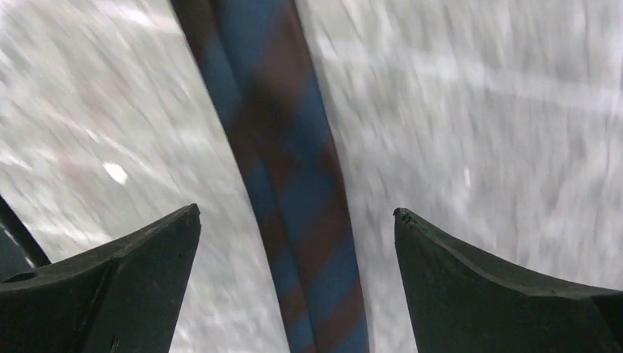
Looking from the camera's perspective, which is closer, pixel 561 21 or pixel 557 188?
pixel 561 21

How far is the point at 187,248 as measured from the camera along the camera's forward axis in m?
0.136

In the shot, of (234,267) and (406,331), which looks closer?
(234,267)

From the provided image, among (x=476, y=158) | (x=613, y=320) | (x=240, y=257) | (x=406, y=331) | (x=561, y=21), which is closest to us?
(x=613, y=320)

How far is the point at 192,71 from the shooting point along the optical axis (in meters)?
0.157

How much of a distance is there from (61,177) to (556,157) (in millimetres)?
255

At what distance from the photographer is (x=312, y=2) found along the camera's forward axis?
0.141 metres

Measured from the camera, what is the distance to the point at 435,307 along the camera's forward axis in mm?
101

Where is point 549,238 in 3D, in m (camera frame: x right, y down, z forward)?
(0.130, 0.034, 0.193)

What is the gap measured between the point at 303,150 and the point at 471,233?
105 mm

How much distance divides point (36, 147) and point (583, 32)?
10.26 inches

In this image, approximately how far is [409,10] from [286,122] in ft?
0.230

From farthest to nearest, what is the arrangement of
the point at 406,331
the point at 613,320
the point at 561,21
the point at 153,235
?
the point at 406,331 > the point at 561,21 > the point at 153,235 > the point at 613,320

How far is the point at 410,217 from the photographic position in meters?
0.129

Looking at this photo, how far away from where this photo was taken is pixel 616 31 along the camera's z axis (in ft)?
0.467

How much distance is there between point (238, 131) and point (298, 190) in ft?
0.139

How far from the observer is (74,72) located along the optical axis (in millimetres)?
159

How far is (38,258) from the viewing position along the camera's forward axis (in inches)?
8.48

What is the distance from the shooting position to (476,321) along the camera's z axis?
7.6 cm

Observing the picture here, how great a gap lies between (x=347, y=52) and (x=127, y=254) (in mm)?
114

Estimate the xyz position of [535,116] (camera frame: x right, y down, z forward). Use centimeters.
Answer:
(10.3, -2.7, 16.1)

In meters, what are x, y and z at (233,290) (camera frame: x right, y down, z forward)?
(-0.049, 0.072, 0.222)
